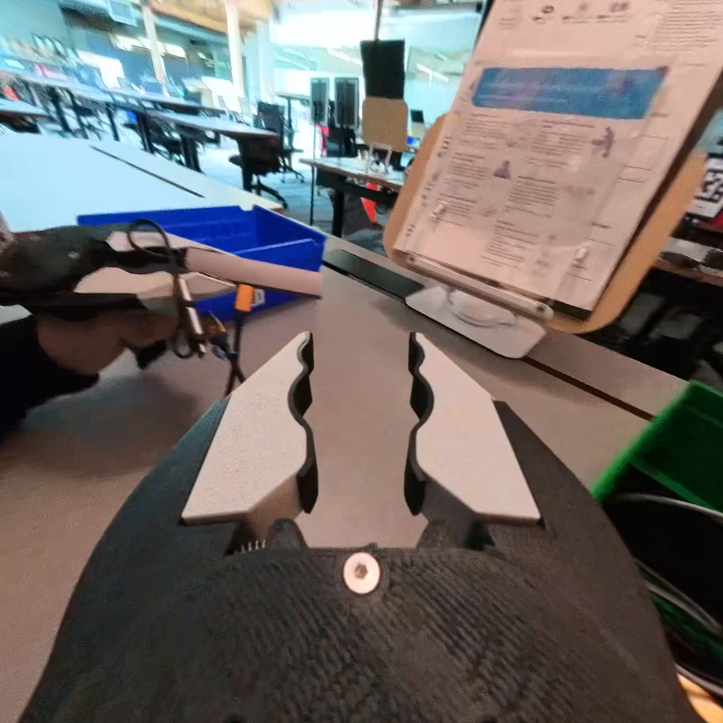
What is the depth value of pixel (199,112) (cm)?
Answer:
About 356.1cm
how far away is pixel (561,22) from the camera in this shot
[cm]
Answer:
About 39.1cm
What distance separates pixel (584,283) from the camera (cm)?
Answer:
About 37.5cm
Can you estimate how far pixel (535,257) is from pixel (584,283) (cm)?
Answer:
About 6.7cm
Pixel (535,257) and pixel (31,232): which is further from the camera?
Answer:
Pixel (31,232)
How far does pixel (199,112) sit from pixel (31,232) (cm)?
Answer:
About 424.7cm
What's the z-distance of pixel (531,25) from the camera (cm)?
Answer:
About 40.5cm
